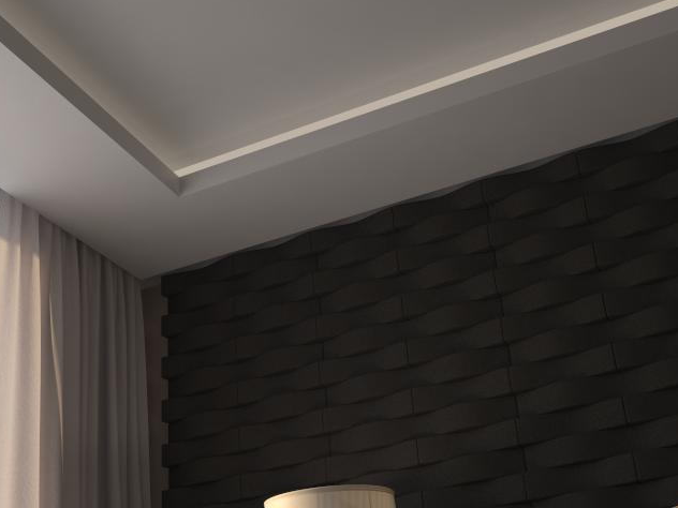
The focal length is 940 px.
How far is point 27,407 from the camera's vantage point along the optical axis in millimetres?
3501

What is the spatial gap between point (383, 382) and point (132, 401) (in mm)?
1171

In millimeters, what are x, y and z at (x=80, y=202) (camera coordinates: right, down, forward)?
(-1000, -200, 3791)

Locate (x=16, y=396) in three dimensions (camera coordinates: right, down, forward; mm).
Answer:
(-1162, 517, 3511)

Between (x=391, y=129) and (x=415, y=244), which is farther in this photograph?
(x=415, y=244)

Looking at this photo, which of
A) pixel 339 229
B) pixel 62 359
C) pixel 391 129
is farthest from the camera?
pixel 339 229

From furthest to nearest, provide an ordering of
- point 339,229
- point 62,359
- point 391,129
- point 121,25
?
point 339,229 → point 62,359 → point 391,129 → point 121,25

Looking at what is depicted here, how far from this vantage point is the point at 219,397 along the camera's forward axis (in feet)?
13.4

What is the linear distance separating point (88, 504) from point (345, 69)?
6.37 ft

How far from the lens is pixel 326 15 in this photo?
313cm

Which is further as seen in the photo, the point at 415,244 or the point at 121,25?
the point at 415,244

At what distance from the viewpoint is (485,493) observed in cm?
339

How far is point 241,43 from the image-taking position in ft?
10.6

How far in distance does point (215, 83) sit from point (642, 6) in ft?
4.95

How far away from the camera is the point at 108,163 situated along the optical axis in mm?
3539

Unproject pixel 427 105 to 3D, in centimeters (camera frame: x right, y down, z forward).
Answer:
(32, -53, 338)

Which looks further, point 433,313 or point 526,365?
point 433,313

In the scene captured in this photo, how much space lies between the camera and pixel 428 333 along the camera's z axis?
371cm

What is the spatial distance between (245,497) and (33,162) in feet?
5.03

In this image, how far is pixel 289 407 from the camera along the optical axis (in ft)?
12.8

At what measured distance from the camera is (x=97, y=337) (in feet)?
13.3

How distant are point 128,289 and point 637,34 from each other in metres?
2.53

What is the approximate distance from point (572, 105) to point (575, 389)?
1.02 metres
